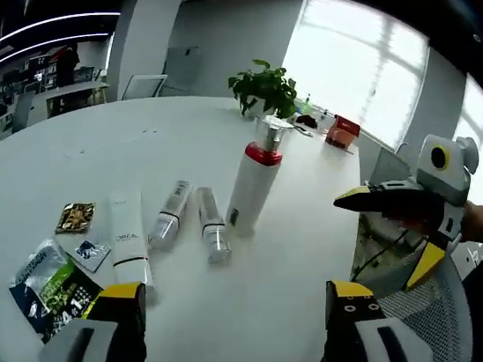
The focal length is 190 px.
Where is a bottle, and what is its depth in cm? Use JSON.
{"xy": [261, 160], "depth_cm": 20.1}
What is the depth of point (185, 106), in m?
0.871
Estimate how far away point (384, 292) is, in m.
0.180
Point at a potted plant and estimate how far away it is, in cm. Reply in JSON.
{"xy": [264, 93], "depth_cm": 77.5}
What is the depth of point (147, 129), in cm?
51.2
